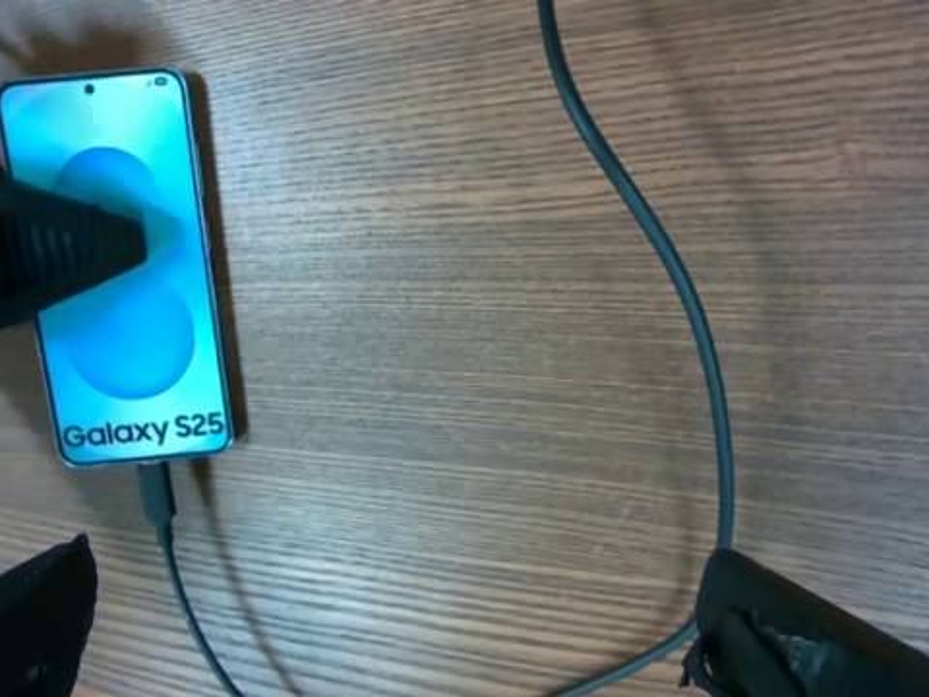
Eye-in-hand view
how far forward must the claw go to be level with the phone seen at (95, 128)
Approx. 16.8 cm.
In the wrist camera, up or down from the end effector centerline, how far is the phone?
Up: 4.9 cm.
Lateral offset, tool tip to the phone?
Left: 11.1 cm.
